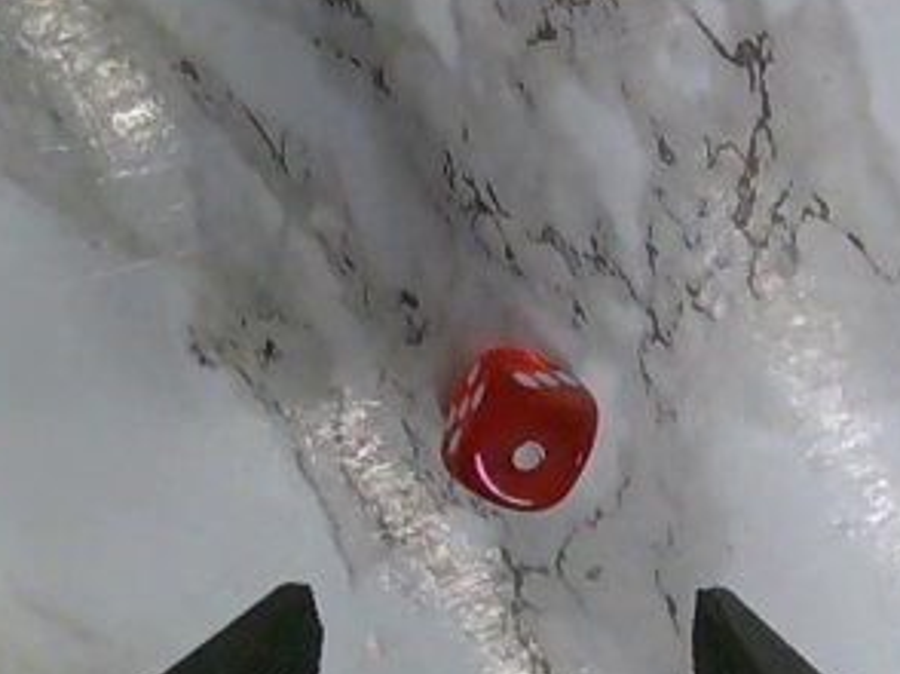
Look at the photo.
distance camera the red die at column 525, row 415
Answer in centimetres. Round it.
17 centimetres
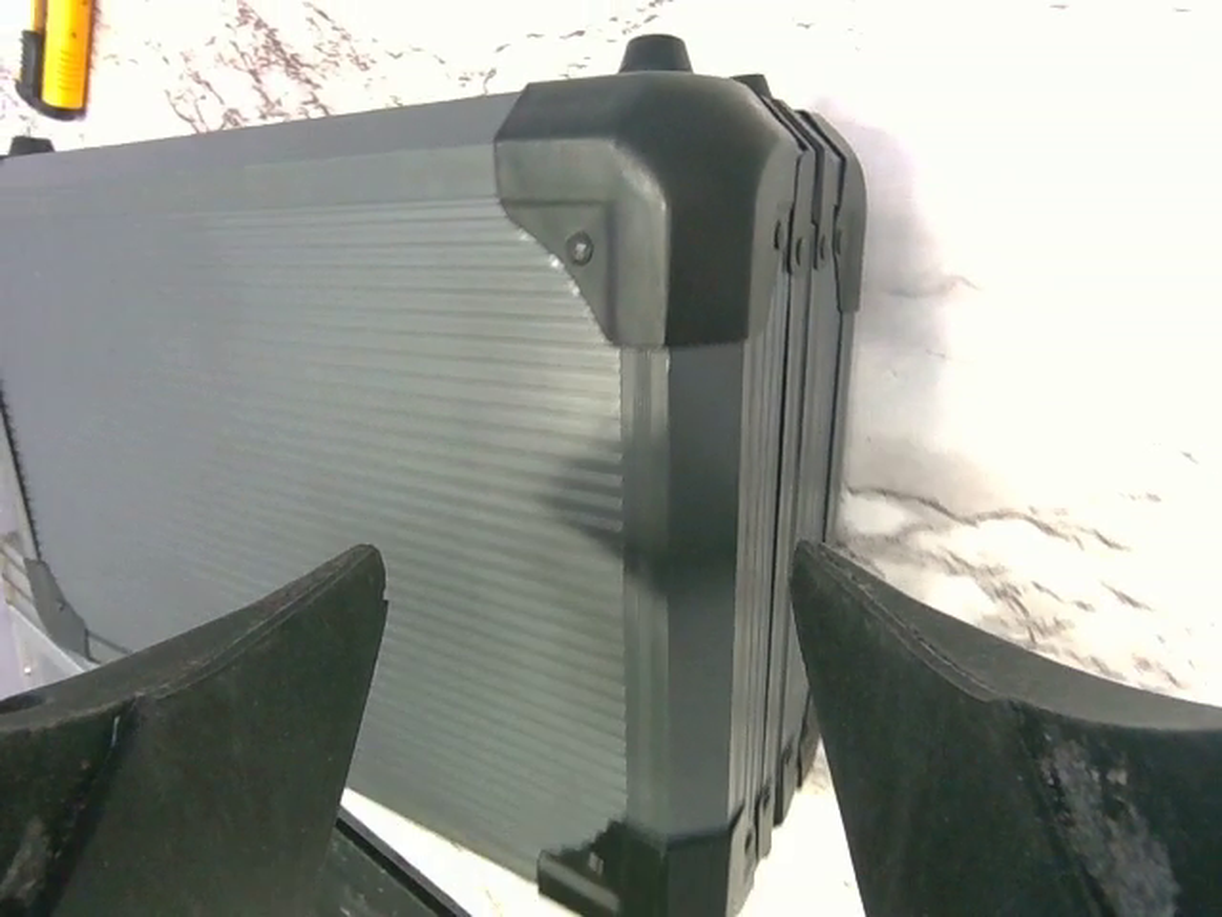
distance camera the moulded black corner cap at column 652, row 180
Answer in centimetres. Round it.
13 centimetres
